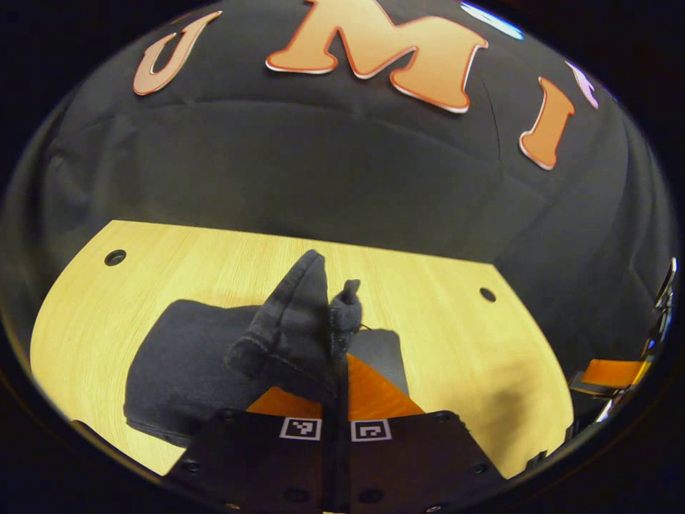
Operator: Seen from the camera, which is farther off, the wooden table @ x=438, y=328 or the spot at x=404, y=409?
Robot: wooden table @ x=438, y=328
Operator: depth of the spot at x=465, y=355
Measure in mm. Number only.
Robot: 311
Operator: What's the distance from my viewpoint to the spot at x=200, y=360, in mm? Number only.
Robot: 210
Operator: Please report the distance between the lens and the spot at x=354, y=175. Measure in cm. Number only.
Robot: 41.0
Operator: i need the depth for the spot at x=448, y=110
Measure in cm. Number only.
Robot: 28.9
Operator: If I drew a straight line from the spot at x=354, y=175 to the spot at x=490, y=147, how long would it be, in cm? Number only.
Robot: 28.7
